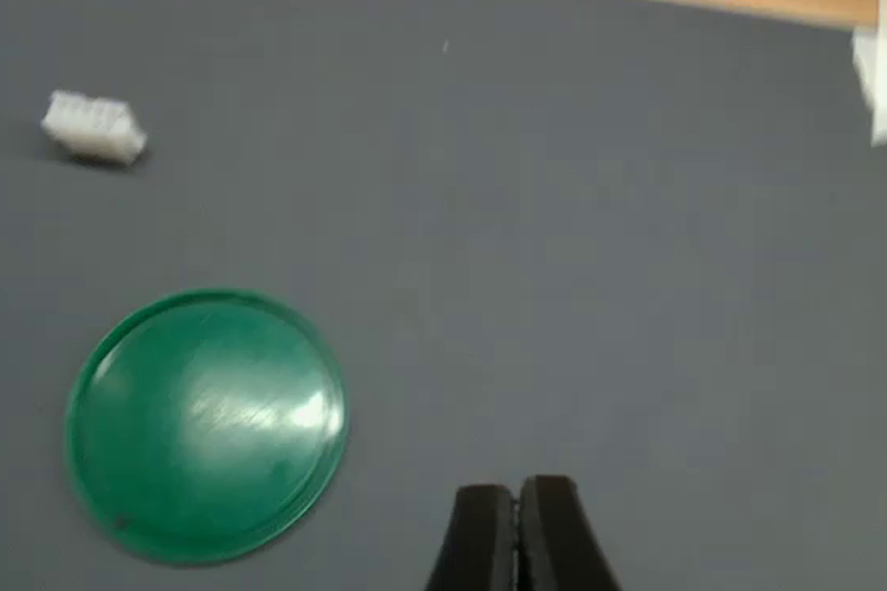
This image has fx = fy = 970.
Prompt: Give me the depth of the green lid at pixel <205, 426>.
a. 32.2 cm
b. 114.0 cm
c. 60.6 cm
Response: a

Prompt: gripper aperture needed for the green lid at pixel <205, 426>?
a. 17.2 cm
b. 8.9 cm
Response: b

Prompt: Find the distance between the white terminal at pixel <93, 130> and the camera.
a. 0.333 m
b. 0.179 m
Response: a

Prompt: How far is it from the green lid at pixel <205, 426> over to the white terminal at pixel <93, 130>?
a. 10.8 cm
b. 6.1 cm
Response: a

